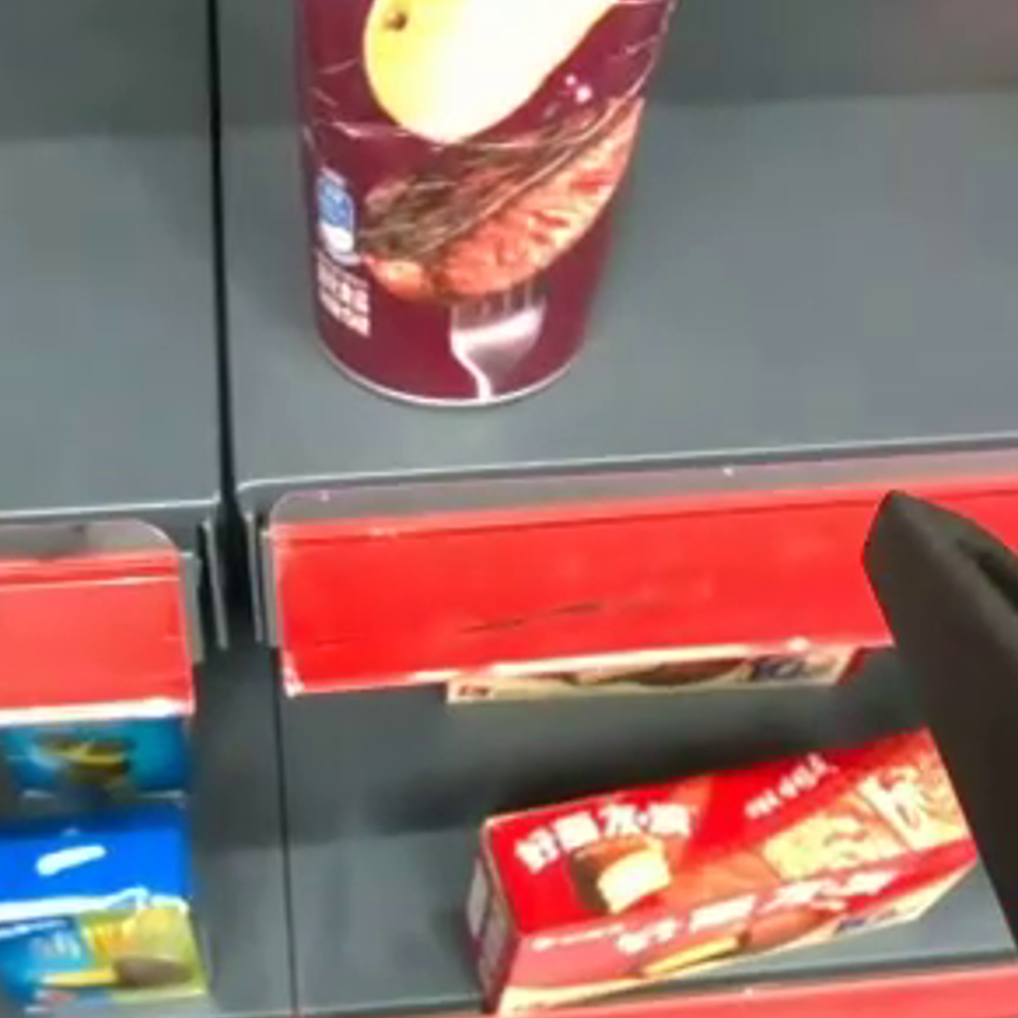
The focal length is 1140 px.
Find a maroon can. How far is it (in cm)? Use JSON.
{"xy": [481, 33], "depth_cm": 18.2}
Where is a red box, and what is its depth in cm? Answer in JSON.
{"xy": [645, 886], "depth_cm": 46.6}
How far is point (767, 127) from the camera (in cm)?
30.2
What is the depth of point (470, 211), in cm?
20.8
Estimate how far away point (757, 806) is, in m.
0.483
